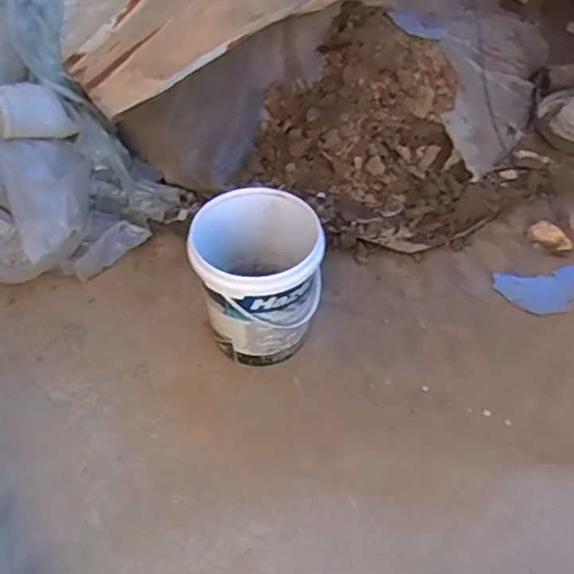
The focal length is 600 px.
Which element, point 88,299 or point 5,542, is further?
point 88,299

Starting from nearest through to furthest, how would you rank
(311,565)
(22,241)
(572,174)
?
1. (311,565)
2. (22,241)
3. (572,174)

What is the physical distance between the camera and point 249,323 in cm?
140.6

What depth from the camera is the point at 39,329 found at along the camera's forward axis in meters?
1.686

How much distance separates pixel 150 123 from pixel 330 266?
0.763m

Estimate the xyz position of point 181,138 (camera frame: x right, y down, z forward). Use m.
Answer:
(-0.350, -0.491, 1.955)

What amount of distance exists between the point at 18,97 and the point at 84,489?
3.751 feet

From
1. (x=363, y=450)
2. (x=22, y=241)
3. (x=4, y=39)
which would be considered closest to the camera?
(x=363, y=450)

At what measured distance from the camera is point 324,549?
128.1cm

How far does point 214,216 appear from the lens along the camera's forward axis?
1558mm

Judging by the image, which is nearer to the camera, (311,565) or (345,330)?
(311,565)

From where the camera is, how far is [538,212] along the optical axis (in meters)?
1.953

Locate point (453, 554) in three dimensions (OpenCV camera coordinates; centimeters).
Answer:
(35.0, 56.6, 129.9)

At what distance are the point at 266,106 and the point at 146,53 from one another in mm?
468

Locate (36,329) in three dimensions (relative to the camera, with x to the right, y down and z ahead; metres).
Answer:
(-0.718, 0.122, 1.687)

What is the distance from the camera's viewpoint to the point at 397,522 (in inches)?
52.63

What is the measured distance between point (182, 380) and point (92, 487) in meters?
0.334

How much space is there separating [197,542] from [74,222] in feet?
3.097

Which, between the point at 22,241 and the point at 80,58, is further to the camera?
the point at 80,58

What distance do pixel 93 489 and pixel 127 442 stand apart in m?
0.128

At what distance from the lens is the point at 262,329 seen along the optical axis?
1459 mm

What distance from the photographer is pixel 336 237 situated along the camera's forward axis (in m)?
1.856

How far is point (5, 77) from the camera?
1.887 meters
